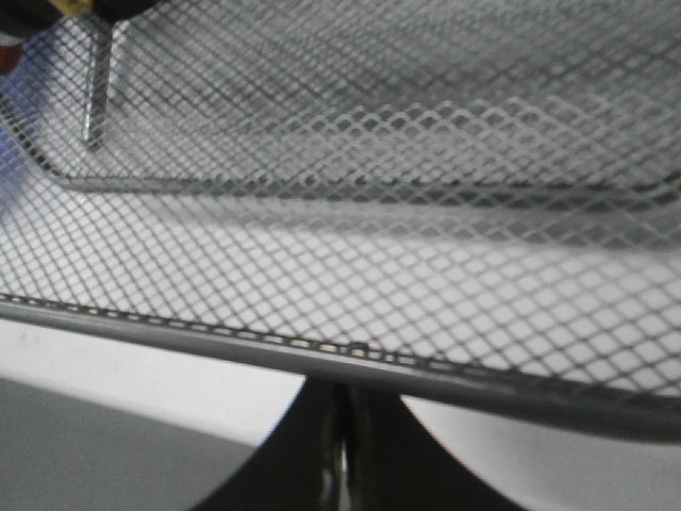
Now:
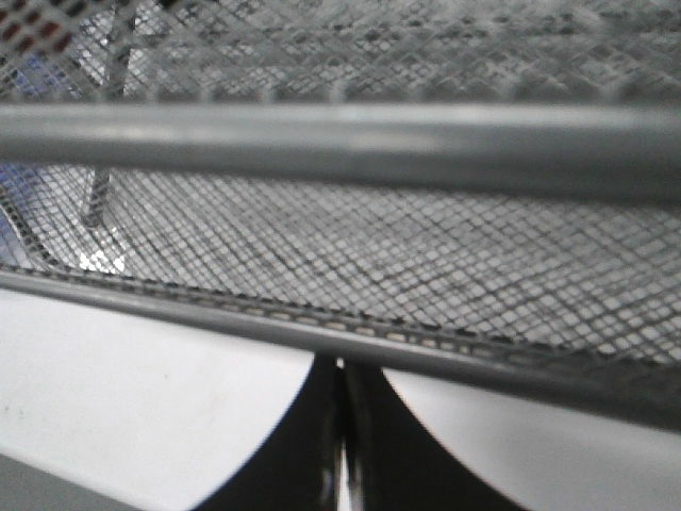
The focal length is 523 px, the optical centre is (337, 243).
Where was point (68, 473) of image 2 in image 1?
[87, 387]
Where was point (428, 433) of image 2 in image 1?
on the gripper
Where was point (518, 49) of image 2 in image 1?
out of view
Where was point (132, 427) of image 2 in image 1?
hidden
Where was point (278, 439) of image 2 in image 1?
on the gripper
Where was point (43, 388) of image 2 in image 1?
hidden
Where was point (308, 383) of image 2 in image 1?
on the gripper
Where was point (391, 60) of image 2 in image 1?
out of view
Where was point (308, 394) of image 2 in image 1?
on the gripper
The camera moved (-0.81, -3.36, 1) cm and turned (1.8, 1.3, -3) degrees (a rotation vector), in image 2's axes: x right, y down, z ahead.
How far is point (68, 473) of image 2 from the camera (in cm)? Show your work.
In image 1: (87, 387)
Lens distortion: small
Corrected for the turn = (87, 387) rotated by (-1.8, -1.3, 3) degrees = (62, 393)
Parallax in y = 393 - 473 = -80 px
Pixels from centre = 393 - 243 = 150 px
Depth = (focal length · move down - pixels from centre · move ahead) / parallax = (523 · (-3.36) - 150 · 1) / (-80) = (-1757.28 - 150) / (-80) = -1907.28 / (-80) = 23.8 cm
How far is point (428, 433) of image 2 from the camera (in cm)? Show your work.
In image 1: it moves with the camera, so can't triangulate
Estimated depth ≈ 7.9 cm
